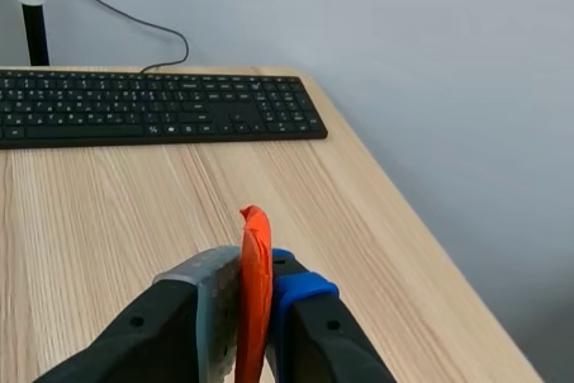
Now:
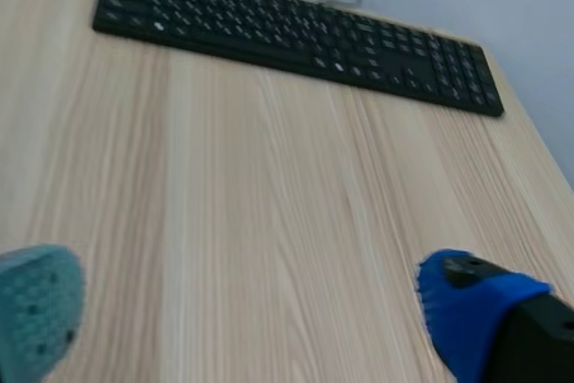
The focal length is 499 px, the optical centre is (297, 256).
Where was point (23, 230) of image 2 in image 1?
out of view
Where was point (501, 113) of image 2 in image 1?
[325, 134]
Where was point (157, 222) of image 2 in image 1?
[26, 318]
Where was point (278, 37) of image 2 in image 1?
[109, 115]
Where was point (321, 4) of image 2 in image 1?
[145, 72]
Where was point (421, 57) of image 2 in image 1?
[245, 101]
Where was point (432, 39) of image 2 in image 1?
[253, 81]
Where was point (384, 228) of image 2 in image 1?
hidden
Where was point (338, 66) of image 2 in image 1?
[170, 128]
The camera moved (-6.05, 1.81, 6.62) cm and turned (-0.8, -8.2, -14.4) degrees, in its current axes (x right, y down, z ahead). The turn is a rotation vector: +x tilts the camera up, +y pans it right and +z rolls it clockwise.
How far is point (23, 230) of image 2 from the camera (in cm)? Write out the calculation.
In image 1: out of view, so can't triangulate
Estimated depth ≈ 29.4 cm
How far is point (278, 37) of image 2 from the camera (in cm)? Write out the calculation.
In image 1: (109, 115)
Lens distortion: small
Without the rotation = (109, 115) rotated by (0.8, 8.2, 14.4) degrees = (225, 81)
Parallax in x = 225 - 278 = -53 px
Pixels from centre = 225 - 297 = -72 px
Depth = (focal length * move right - pixels from centre * move ahead) / parallax = (499 * (-6.05) - (-72) * 6.62) / (-53) = (-3018.95 - (-476.64)) / (-53) = -2542.31 / (-53) = 48.0 cm
